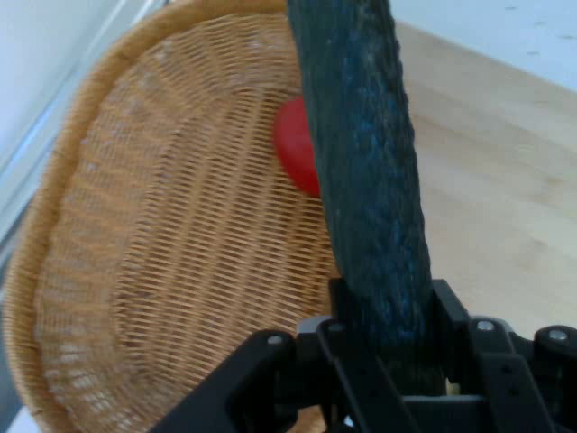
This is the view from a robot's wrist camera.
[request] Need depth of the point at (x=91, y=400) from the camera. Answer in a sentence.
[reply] Seen from the camera, the point at (x=91, y=400) lies at a depth of 15.3 inches.
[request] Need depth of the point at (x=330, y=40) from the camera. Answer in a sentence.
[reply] Seen from the camera, the point at (x=330, y=40) lies at a depth of 5.8 inches.
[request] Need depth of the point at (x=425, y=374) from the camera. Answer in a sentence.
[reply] Seen from the camera, the point at (x=425, y=374) lies at a depth of 6.1 inches.
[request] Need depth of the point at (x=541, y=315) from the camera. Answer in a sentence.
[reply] Seen from the camera, the point at (x=541, y=315) lies at a depth of 14.8 inches.
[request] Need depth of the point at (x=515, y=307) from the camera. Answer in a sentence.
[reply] Seen from the camera, the point at (x=515, y=307) lies at a depth of 15.0 inches.
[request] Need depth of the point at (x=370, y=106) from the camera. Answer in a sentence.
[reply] Seen from the camera, the point at (x=370, y=106) lies at a depth of 5.8 inches.
